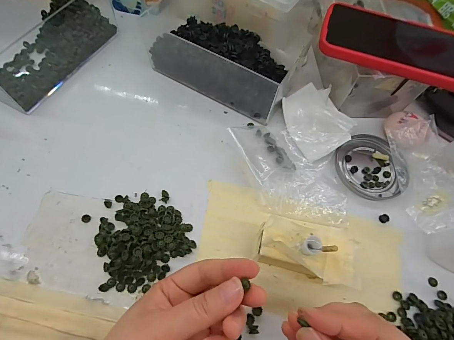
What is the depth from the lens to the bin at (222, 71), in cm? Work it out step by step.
Opposite edges: (148, 52), (287, 84)
Physical span across the view ≈ 17.8 cm
Span in the image = √((287 - 148)² + (84 - 52)²) = 143 px
Focal length ≈ 270 px
Distance from the camera = focal length × physical span / span in the image = 270 × 17.8 / 143 = 33.6 cm
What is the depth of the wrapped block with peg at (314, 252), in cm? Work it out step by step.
Opposite edges: (255, 257), (359, 278)
Physical span across the view ≈ 9.4 cm
Span in the image = √((359 - 255)² + (278 - 257)²) = 106 px
Distance from the camera = focal length × physical span / span in the image = 270 × 9.4 / 106 = 23.9 cm
